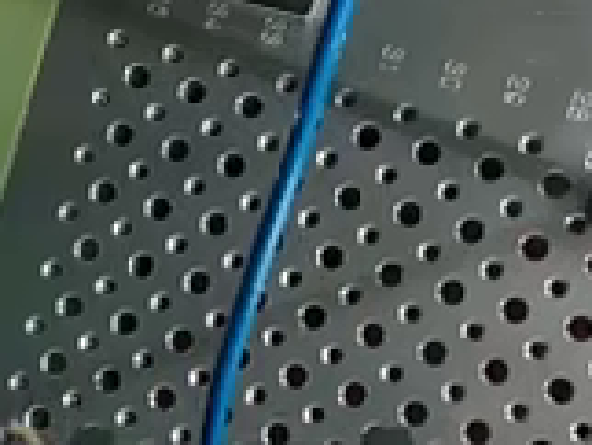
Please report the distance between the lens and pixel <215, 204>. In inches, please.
14.4 inches.
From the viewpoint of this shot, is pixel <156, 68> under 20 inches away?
Yep.
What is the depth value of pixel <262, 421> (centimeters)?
35.6 centimeters.
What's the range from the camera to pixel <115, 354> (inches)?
14.4 inches.
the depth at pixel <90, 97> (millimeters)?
376 millimeters.
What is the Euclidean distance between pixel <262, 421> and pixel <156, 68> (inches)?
4.8 inches.
